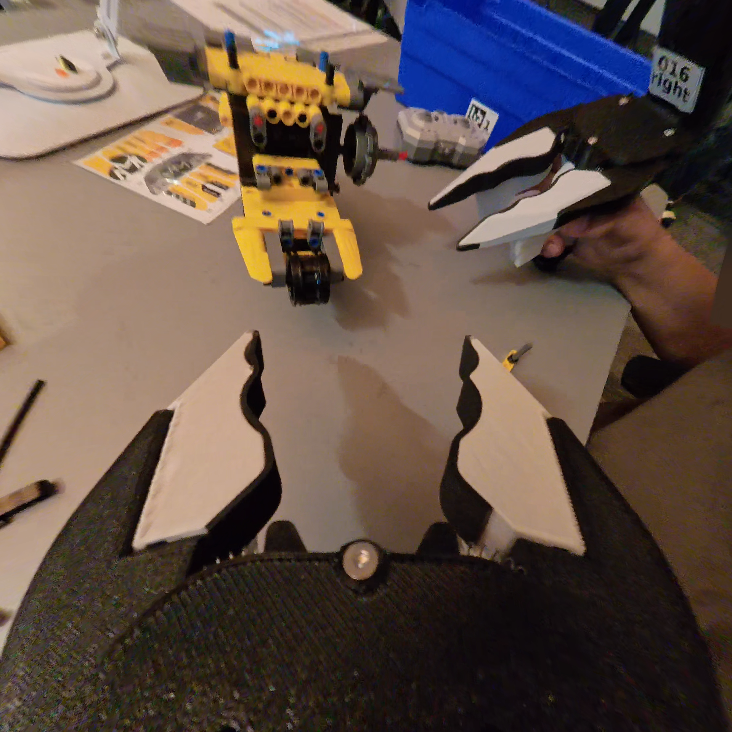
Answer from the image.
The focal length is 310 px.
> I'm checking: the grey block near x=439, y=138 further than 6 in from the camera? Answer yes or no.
Yes.
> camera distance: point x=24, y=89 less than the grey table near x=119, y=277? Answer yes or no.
No.
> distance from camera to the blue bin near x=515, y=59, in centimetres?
Roughly 33.0 cm.
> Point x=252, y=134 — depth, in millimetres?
Point x=252, y=134 sits about 162 mm away.
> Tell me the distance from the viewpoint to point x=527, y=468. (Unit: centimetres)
7.3 cm or so.
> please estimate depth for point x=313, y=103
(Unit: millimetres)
The depth is 171 mm.
